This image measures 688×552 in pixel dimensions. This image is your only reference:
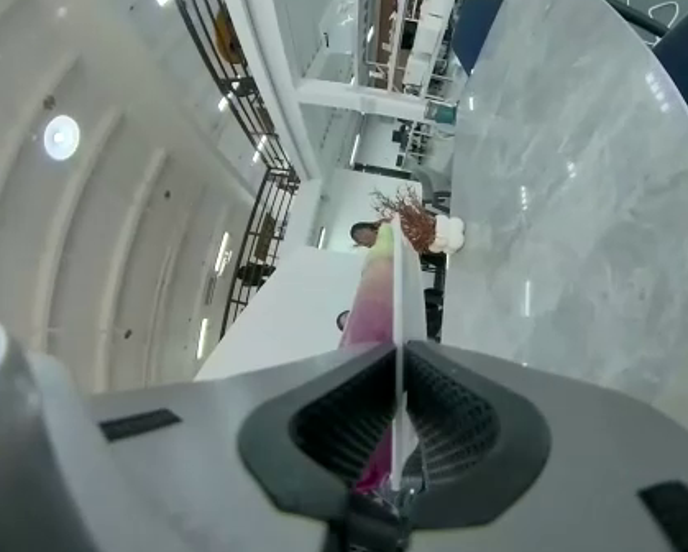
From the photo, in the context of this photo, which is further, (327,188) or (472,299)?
(327,188)

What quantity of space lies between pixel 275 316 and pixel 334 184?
4122 millimetres

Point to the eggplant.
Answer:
(370,312)

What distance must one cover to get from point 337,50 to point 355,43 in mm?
218

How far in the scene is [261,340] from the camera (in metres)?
3.356

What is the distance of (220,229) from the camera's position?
7899mm

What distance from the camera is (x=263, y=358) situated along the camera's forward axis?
3321mm

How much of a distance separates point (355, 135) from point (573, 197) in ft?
24.576

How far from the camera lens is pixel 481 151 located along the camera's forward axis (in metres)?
0.515

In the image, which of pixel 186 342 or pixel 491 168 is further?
pixel 186 342

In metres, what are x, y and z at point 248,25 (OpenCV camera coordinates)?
(-1.130, -2.370, 1.746)

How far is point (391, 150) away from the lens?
22.269ft

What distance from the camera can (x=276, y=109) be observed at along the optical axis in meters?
3.020

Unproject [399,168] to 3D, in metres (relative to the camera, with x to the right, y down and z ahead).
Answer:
(1.596, -3.218, 6.873)

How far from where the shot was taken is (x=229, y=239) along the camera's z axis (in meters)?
7.864

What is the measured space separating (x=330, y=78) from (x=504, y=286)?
5.063 meters

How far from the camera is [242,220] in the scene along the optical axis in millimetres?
8263

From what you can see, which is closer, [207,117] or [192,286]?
[207,117]
